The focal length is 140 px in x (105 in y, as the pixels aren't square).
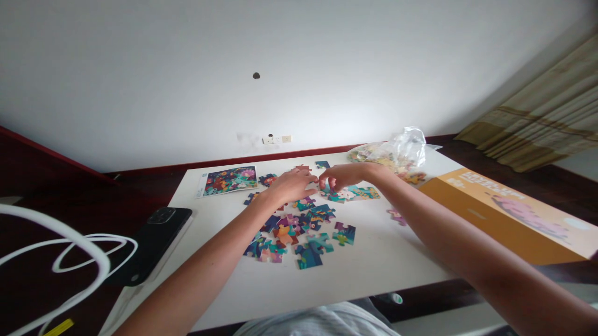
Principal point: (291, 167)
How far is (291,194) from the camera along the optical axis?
0.308 m

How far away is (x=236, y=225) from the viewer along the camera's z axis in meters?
0.255

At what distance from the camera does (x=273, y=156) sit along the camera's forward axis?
1.615 metres

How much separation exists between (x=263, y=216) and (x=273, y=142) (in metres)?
1.178

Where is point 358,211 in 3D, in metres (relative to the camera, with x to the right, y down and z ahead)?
(0.165, 0.143, 0.354)

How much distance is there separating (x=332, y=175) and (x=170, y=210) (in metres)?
0.393

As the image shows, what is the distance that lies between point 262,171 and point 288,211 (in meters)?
0.193

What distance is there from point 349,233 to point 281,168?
0.302 metres

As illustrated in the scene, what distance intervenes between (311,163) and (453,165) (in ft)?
1.510

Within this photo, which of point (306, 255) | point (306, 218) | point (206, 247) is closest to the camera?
point (206, 247)

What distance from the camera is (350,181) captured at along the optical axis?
0.303 m

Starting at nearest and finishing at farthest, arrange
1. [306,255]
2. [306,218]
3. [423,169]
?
[306,255] → [306,218] → [423,169]

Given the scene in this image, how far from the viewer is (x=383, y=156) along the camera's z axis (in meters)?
0.464

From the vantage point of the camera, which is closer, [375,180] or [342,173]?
[375,180]

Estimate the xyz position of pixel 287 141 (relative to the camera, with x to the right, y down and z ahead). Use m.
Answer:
(-0.034, -0.330, 1.377)

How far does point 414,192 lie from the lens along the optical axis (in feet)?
0.816

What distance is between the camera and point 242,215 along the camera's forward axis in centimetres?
27.0

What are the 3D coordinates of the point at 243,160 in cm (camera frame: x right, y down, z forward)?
(-50.4, -9.6, 152.8)

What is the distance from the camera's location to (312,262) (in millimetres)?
272

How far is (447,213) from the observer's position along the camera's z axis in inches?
9.04

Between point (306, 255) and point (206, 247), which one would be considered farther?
point (306, 255)

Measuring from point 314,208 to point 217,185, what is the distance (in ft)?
0.991

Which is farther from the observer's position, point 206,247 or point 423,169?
point 423,169
